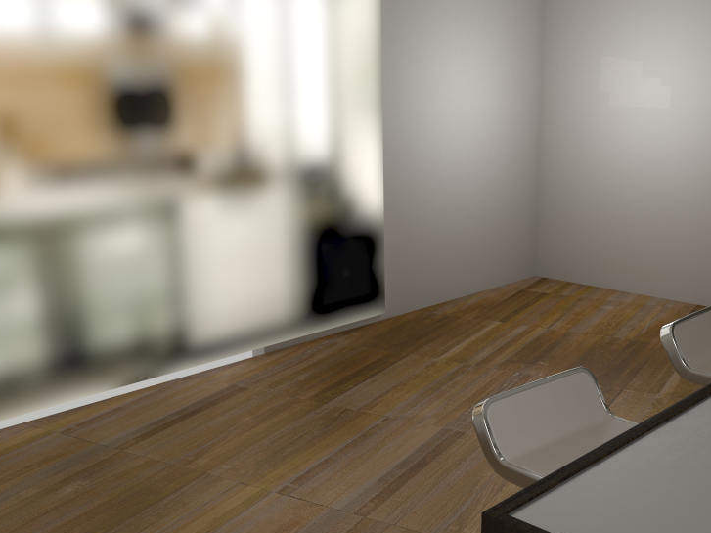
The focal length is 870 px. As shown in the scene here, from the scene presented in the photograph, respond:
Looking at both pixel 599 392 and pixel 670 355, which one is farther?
pixel 670 355

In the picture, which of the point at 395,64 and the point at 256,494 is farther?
the point at 395,64

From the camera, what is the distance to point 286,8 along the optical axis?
477 centimetres

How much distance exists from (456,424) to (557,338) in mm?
1490

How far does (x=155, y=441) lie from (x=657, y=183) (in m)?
3.88

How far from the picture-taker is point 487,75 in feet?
19.9

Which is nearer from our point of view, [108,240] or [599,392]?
[599,392]

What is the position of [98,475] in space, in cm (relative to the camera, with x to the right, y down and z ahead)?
(-104, 85, 351)

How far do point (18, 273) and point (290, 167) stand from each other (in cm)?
163

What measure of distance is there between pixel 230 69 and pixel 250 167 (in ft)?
1.72

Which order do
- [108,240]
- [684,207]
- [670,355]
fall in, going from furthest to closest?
[684,207] → [108,240] → [670,355]

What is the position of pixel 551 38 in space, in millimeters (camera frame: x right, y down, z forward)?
(1438, -1672, 6388)

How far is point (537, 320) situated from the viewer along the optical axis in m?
5.58

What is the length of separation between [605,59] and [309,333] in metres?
2.89

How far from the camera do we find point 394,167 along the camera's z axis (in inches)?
219

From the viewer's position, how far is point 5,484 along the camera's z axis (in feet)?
11.3

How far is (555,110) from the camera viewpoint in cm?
646

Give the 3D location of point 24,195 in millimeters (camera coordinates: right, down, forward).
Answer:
(-1472, -317, 3932)

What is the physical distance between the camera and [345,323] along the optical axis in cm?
542

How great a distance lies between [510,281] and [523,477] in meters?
4.88

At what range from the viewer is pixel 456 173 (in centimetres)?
598

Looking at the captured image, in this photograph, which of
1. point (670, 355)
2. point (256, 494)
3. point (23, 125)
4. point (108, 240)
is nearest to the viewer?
point (670, 355)

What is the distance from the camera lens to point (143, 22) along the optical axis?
4.21 meters
